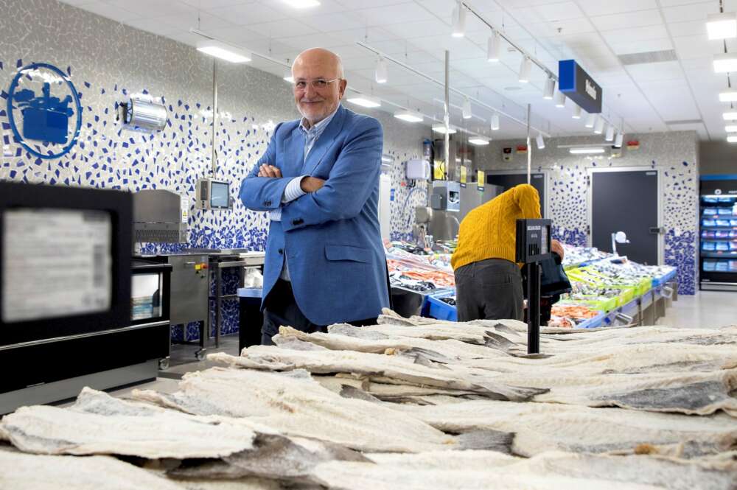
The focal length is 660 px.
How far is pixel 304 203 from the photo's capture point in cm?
223

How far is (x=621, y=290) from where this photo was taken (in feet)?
21.1

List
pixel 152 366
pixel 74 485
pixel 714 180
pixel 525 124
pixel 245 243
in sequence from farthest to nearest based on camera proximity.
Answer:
pixel 714 180 → pixel 525 124 → pixel 245 243 → pixel 152 366 → pixel 74 485

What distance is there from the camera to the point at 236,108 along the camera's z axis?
8.56 m

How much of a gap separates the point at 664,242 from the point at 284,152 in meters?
13.9

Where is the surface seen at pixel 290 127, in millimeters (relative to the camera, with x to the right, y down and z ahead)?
(-300, -447, 2510)

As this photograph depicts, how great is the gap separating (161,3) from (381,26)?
2300 millimetres

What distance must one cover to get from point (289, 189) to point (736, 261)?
1666 centimetres

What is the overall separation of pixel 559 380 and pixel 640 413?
248 mm

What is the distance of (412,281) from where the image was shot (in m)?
5.52

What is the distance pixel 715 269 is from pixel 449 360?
16987mm

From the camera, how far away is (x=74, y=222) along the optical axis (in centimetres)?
40

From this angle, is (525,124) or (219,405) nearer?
(219,405)

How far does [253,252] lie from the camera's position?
788cm

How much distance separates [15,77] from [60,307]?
6.29 metres

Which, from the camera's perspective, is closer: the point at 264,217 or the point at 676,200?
the point at 264,217

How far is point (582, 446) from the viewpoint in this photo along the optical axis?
971 millimetres

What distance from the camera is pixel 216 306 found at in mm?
7609

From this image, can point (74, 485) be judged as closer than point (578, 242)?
Yes

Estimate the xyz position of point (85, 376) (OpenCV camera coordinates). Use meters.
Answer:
(-2.33, 1.09, 5.41)

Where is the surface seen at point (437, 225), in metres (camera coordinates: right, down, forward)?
(1.05, -0.29, 10.06)

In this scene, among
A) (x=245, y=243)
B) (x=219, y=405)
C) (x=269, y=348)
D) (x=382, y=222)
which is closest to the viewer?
(x=219, y=405)

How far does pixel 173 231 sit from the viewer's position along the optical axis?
6574 millimetres
